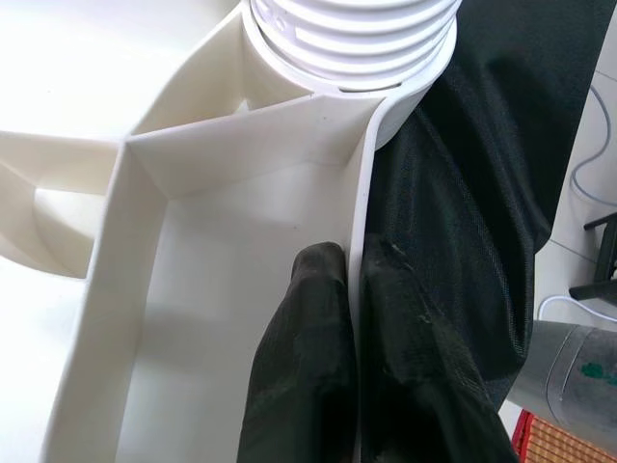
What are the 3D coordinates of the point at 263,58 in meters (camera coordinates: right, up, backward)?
(-0.013, 0.046, -0.104)

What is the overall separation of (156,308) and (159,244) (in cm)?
2.1

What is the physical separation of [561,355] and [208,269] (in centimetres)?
28.2

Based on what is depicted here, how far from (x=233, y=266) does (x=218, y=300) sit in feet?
0.039

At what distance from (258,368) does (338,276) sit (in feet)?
0.072

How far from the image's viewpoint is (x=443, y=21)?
81 mm

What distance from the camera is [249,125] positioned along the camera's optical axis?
0.354 ft

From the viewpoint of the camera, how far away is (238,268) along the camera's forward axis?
129 mm

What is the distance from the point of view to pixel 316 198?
0.437 ft

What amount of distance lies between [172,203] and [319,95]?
0.220 ft

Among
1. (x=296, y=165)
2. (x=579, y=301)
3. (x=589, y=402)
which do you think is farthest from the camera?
(x=579, y=301)

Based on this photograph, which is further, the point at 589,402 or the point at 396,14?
the point at 589,402

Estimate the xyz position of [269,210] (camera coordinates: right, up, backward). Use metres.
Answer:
(-0.014, 0.007, -0.131)

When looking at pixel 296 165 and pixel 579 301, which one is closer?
pixel 296 165

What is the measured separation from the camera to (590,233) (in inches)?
34.75

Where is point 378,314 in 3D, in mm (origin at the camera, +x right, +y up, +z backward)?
(11, -14, -66)

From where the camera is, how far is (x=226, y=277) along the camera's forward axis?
0.129 m

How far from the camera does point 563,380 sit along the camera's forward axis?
0.906 ft

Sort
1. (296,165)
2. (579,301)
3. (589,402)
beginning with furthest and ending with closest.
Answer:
(579,301), (589,402), (296,165)

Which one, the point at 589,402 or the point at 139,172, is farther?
the point at 589,402

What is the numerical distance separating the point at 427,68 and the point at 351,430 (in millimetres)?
88

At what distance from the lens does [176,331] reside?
0.125 metres

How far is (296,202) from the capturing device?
5.20 inches
